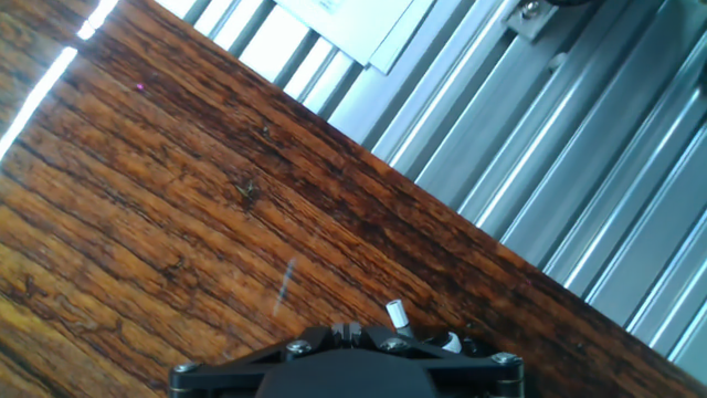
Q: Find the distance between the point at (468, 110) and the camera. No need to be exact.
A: Around 14 in.
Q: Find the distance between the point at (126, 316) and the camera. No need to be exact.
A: Around 14 in.
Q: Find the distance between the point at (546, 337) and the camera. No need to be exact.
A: Around 14 in.
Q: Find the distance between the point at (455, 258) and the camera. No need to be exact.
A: Around 14 in.
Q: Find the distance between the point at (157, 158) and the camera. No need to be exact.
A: Around 14 in.
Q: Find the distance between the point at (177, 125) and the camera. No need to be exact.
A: Around 14 in.
